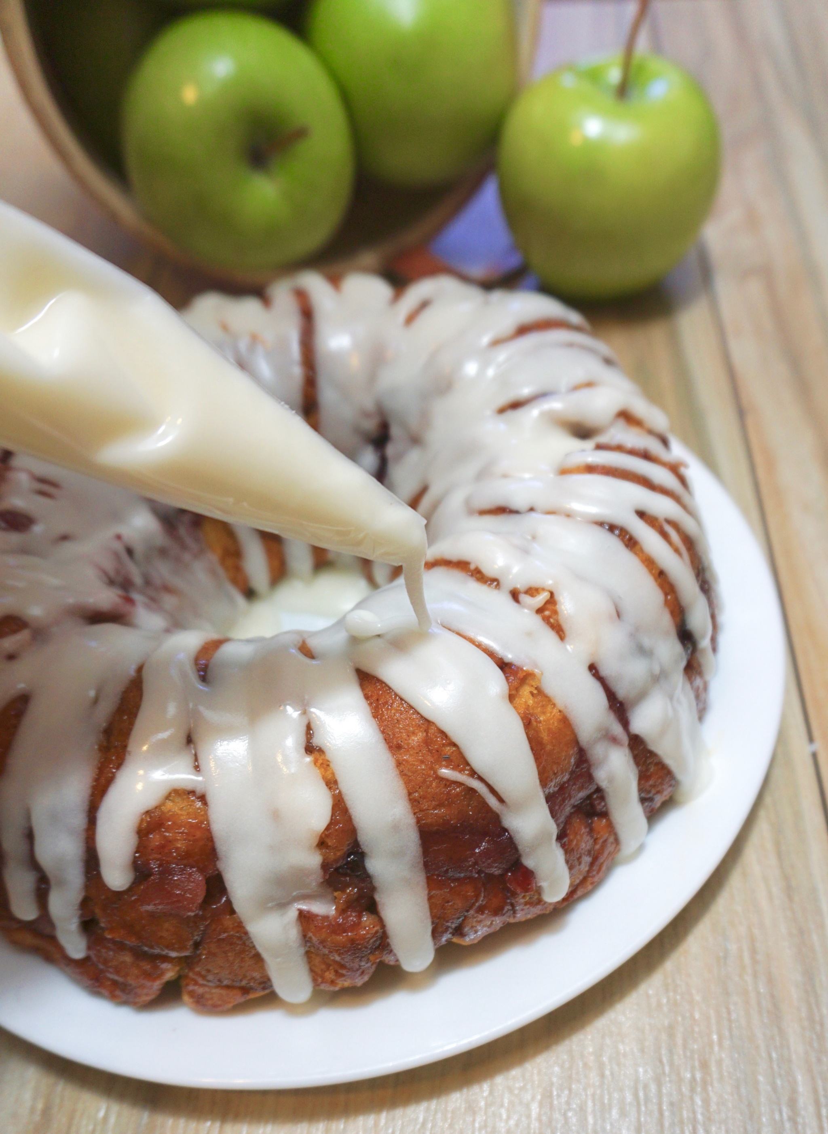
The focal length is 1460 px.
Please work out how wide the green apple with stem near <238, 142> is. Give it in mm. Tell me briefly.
Best guess: 76 mm.

